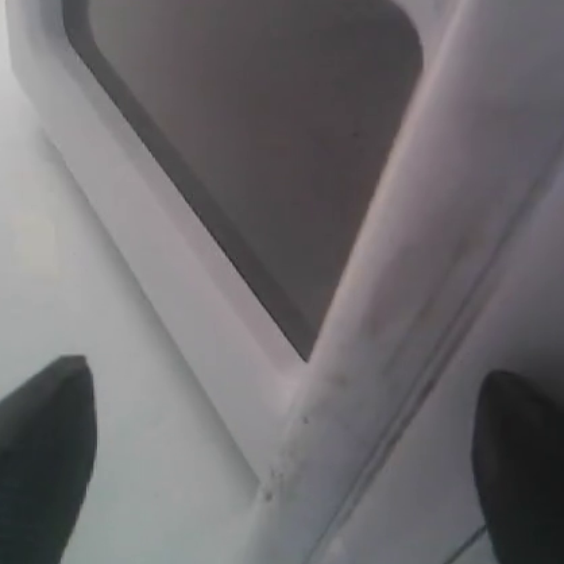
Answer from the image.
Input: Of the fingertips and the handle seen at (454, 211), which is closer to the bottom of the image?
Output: the fingertips
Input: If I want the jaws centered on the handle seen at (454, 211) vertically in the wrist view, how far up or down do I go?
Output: 4.3 centimetres up
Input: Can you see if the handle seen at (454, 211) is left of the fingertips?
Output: no
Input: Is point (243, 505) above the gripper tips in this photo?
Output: no
